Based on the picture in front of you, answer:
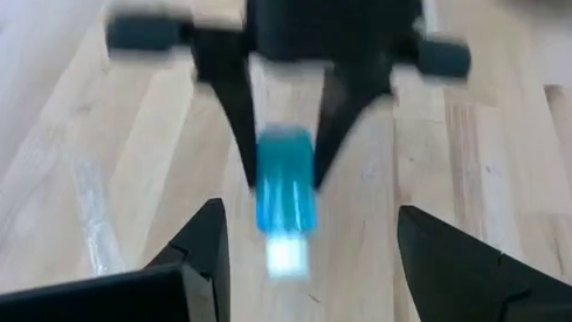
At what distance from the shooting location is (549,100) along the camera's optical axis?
1.102ft

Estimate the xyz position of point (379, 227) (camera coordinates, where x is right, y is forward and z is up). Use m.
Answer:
(0.073, 0.291, -0.051)

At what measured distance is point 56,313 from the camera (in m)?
0.038

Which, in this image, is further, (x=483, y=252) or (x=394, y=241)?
(x=394, y=241)

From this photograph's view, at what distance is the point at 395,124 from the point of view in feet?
1.100

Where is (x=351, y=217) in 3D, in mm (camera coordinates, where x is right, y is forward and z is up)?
(52, 297, -44)

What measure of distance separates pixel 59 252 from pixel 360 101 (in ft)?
0.846

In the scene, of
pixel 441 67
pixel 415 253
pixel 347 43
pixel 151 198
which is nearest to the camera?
pixel 415 253

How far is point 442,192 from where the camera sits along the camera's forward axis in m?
0.300

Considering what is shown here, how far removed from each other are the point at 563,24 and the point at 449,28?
4.80 inches

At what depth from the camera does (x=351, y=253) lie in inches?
11.14

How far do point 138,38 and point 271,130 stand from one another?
179 millimetres

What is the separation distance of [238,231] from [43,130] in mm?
214

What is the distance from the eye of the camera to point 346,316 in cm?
26.2

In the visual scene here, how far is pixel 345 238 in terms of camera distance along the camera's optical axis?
28.9cm

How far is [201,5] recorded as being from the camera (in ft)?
1.420

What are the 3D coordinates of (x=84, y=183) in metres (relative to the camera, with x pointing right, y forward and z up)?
(-0.170, 0.330, -0.019)

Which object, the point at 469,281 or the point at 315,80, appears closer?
the point at 469,281

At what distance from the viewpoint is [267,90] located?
0.365 m

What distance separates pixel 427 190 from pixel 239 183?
154 millimetres

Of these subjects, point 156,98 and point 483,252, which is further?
point 156,98

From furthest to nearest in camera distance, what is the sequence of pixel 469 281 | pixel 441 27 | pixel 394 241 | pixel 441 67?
pixel 441 27
pixel 394 241
pixel 441 67
pixel 469 281

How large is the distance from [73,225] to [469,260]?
1.042 ft
